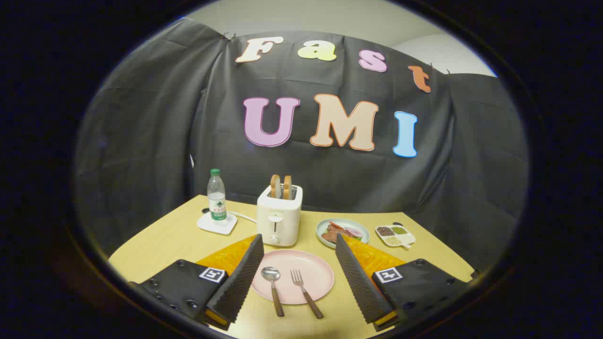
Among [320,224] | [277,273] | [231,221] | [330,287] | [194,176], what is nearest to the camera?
[330,287]

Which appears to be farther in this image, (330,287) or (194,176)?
(194,176)

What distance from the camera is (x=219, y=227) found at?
1.488 ft

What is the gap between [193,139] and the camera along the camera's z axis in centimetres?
74.3

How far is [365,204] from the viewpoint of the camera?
2.708 feet

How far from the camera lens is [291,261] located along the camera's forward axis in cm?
35.5

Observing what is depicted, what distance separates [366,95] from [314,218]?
798 millimetres

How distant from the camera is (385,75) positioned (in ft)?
2.30

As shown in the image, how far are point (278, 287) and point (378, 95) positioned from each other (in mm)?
1065

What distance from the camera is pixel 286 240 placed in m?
0.41

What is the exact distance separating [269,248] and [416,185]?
91.0 centimetres

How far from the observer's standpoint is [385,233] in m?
0.52

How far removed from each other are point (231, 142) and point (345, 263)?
2.786ft

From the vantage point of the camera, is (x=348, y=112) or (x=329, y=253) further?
(x=348, y=112)

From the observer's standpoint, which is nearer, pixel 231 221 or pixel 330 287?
pixel 330 287

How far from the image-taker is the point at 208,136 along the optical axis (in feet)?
2.48

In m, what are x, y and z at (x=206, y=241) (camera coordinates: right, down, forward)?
(-0.301, 0.253, 0.367)

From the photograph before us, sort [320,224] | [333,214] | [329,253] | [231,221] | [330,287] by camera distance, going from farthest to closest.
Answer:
[333,214], [320,224], [231,221], [329,253], [330,287]

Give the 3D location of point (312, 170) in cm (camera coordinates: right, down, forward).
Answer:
(5.9, 0.5, 81.4)

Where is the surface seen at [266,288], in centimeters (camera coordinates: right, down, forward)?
(-8.2, 30.4, 24.0)

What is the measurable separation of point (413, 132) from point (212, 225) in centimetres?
115.9

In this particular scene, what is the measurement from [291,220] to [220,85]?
93.0 centimetres

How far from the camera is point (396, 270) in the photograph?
58 mm
